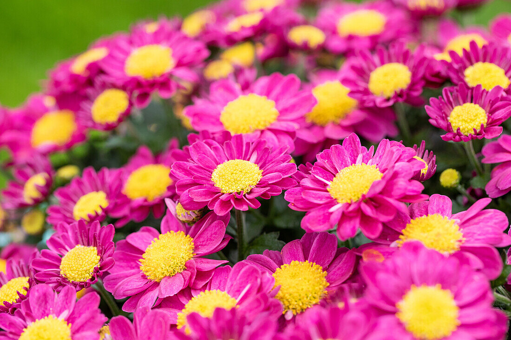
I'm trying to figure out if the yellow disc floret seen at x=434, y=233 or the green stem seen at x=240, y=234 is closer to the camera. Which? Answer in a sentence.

The nearer one is the yellow disc floret.

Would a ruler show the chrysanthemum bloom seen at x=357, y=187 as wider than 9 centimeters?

No.

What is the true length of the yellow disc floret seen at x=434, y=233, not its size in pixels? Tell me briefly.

close to 1.9 centimeters

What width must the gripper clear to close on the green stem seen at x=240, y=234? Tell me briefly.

Close to 0.3 centimeters.

